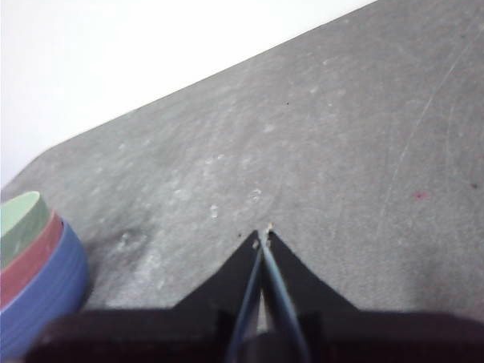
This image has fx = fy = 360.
Exercise: find the lateral displacement from the fingertips to the solid matte blue bowl near (54, 292). I need it in centimeters. Roughly is fine. Digits only. Count right as positive.

-18

How much reach is still needed along the approach axis to get level with the green bowl near (26, 214) (centimeters)? Roughly is fine. Digits only.

16

Work out how far left or right the green bowl near (26, 214) is from the claw. I need it in centimeters. Roughly is fine. Digits only. Use signs: + is right.

-20

How far must the jaws travel forward to reach the level of the solid matte blue bowl near (54, 292) (centimeters)? Roughly is fine. Digits only.

14

